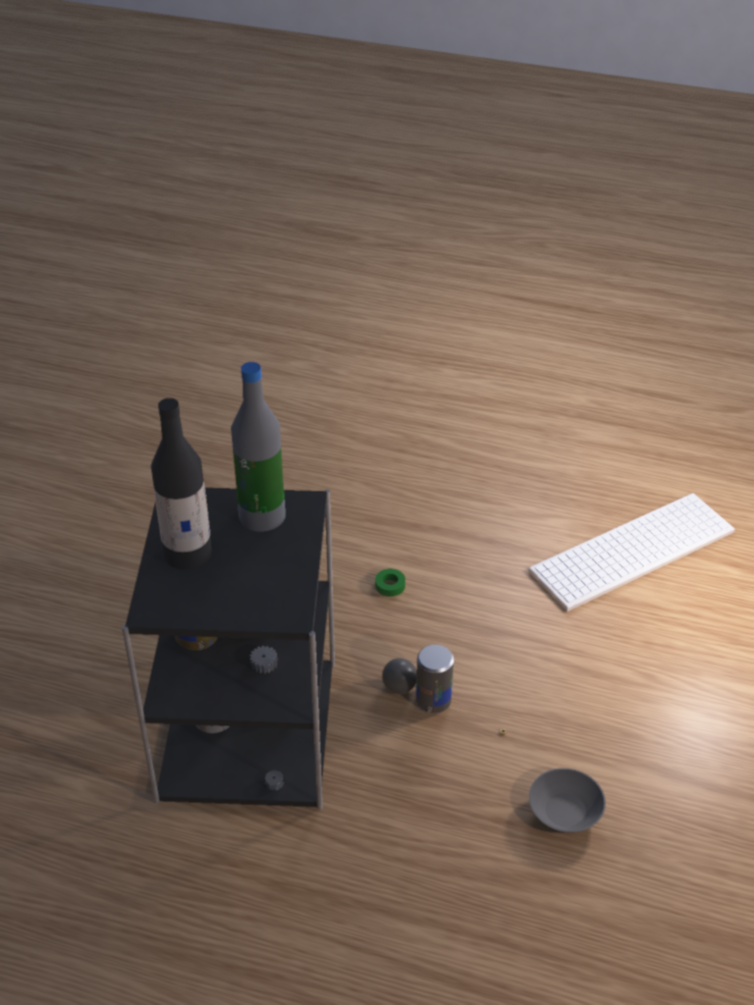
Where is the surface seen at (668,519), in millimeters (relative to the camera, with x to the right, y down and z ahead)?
(610, 36, 2854)

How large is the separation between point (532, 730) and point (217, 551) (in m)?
0.70

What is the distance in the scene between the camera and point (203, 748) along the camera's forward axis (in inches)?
95.05

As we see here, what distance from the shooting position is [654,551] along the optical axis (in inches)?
109.46

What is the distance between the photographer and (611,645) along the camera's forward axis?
261.5cm

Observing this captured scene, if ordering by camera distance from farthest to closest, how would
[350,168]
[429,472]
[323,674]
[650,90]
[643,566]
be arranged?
[650,90] → [350,168] → [429,472] → [643,566] → [323,674]

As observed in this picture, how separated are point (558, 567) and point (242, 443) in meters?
0.90

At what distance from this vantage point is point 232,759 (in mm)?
2397

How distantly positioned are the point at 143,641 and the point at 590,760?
2.864ft

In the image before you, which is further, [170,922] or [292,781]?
[292,781]

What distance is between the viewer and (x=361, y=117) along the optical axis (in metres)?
4.21

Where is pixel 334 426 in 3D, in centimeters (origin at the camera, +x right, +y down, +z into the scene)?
(-9.7, -17.3, 310.0)

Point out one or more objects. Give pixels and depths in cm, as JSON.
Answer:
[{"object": "gear", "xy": [274, 780], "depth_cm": 234.3}]

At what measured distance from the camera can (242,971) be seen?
6.950 feet

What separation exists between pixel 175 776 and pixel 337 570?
0.58 meters

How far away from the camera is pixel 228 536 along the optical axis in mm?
2194

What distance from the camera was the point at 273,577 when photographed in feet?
6.97
